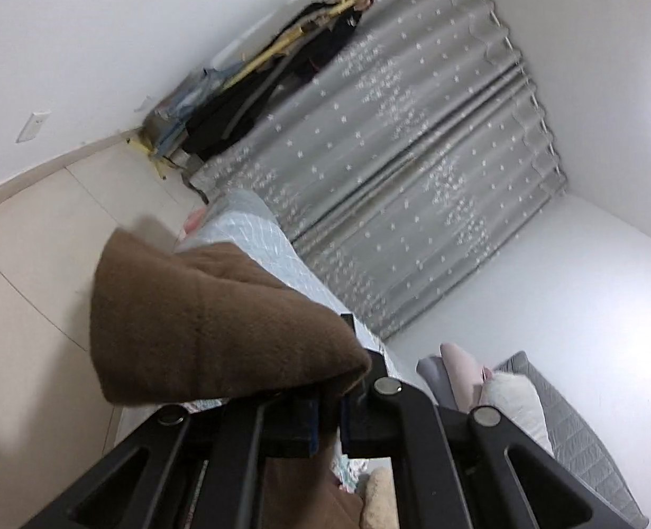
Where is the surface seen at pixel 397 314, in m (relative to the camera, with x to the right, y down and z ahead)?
(0.633, 0.442, 2.800)

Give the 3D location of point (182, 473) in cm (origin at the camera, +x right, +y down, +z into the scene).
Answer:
(-3.4, 5.1, 6.1)

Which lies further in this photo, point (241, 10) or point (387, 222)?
point (387, 222)

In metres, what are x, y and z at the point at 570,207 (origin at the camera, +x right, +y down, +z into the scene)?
(2.397, -0.519, 2.474)

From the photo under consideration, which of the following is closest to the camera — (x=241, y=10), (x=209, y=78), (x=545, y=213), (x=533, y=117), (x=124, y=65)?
(x=124, y=65)

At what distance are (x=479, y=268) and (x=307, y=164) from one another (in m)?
1.893

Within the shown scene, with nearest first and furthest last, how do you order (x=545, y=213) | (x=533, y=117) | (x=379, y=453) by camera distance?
(x=379, y=453) < (x=533, y=117) < (x=545, y=213)

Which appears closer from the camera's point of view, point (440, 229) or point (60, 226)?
point (60, 226)

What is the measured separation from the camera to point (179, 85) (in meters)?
1.428

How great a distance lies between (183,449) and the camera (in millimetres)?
64

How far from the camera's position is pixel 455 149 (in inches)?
82.81

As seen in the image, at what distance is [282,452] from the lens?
6.9 centimetres

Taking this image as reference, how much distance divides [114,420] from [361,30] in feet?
7.137

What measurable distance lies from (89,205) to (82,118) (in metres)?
0.318

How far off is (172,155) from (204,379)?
6.369 feet

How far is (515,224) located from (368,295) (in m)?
1.521

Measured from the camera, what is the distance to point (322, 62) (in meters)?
1.616

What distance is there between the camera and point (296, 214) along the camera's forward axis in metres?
2.121

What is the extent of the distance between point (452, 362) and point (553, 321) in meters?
1.032

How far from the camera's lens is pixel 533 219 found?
267.1 cm

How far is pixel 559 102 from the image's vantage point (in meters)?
1.800

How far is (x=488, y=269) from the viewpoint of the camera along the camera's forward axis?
2.756 m

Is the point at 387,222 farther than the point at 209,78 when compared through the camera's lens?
Yes
